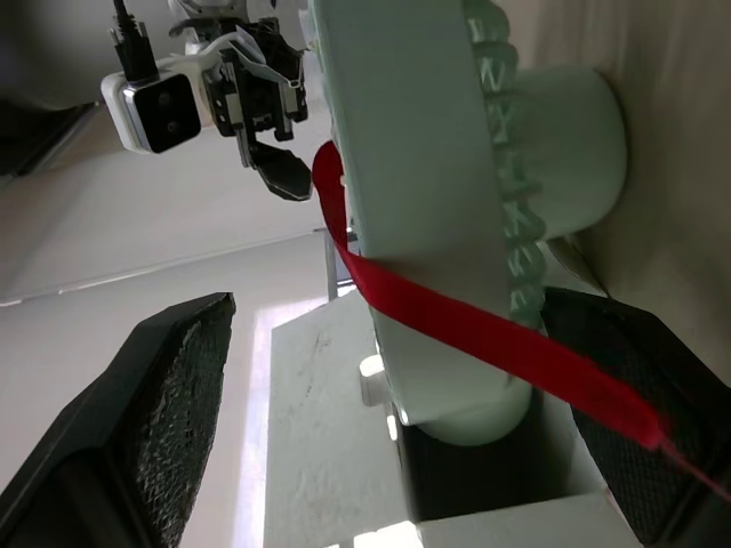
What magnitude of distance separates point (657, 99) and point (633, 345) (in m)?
0.071

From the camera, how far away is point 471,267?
76 millimetres

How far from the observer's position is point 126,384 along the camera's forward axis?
61mm

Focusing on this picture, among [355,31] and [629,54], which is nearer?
[355,31]

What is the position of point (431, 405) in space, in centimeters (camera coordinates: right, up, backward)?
(1.3, -2.8, -9.0)

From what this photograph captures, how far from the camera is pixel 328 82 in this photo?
67mm

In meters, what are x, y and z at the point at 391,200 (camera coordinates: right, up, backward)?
(0.004, 0.011, -0.072)

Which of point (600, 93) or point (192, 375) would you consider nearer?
point (192, 375)

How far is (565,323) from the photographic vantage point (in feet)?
0.266

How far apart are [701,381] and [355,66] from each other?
66 millimetres

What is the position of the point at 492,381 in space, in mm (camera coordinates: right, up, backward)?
(25, -22, -89)

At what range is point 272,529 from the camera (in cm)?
21.8

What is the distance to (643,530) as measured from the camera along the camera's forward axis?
0.068 m

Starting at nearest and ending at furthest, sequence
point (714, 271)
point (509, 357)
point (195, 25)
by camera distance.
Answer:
point (509, 357) → point (714, 271) → point (195, 25)

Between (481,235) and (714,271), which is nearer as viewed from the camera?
(481,235)

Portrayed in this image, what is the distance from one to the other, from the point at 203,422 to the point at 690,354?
0.078 meters

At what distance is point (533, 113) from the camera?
118mm

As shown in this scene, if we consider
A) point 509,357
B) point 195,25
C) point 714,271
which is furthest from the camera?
point 195,25

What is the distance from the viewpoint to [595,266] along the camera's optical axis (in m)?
0.157

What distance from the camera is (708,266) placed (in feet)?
0.325

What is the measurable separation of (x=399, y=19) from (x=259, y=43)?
0.240 m

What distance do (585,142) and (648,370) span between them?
0.076 m

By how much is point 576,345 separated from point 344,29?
6.5 cm
